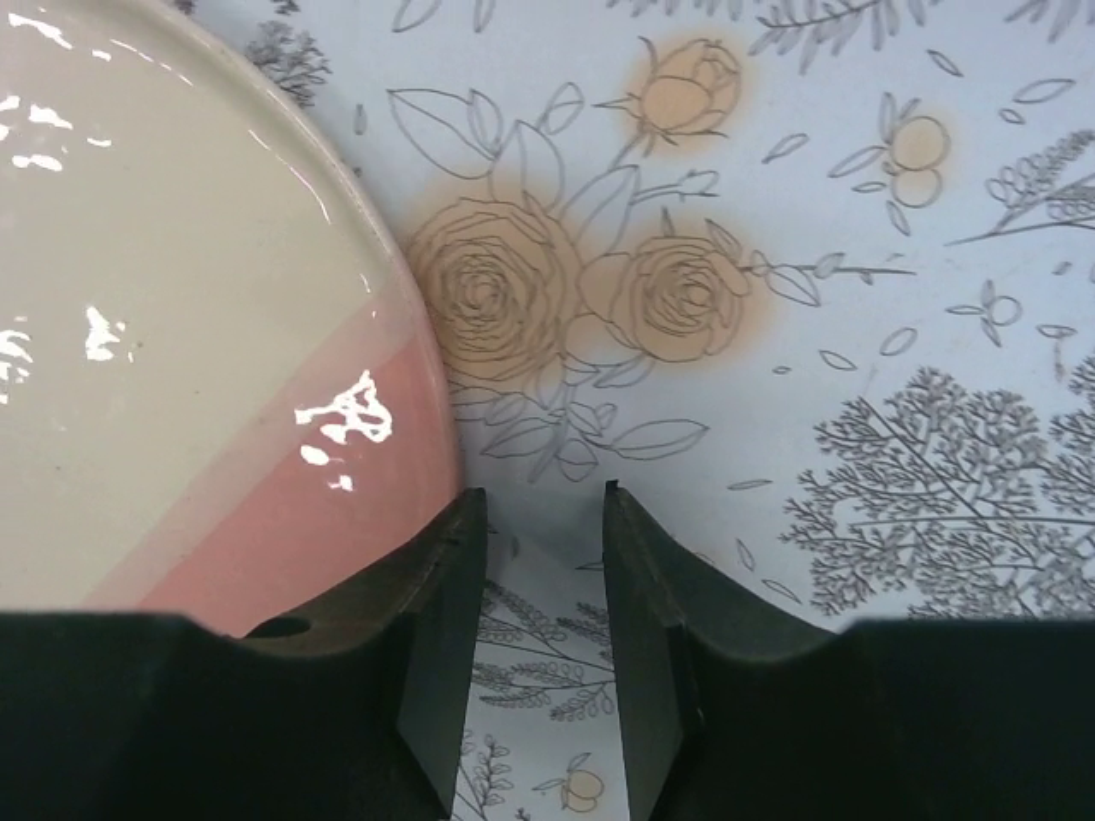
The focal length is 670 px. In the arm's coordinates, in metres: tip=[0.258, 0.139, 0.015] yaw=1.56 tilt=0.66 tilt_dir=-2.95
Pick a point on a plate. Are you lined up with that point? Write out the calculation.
Plate: at (226, 419)
Going straight down, the gripper lands at: (545, 496)
Offset right in the picture ≈ -0.072 m
Offset up in the picture ≈ 0.017 m
Picture right, in the arm's axes = (cos(yaw), sin(yaw)) = (cos(1.56), sin(1.56)) = (0.011, 1.000)
Picture up, in the arm's axes = (-sin(yaw), cos(yaw)) = (-1.000, 0.011)
Move = offset right · picture right + offset up · picture up = -0.072 · (0.011, 1.000) + 0.017 · (-1.000, 0.011) = (-0.018, -0.072) m
Goal = tip + move = (0.258, 0.139) + (-0.018, -0.072) = (0.240, 0.067) m
Distance to move = √((-0.018)² + (-0.072)²) = 0.074 m
Lined up (within 0.02 m)? 0.074 ≥ 0.02, so no
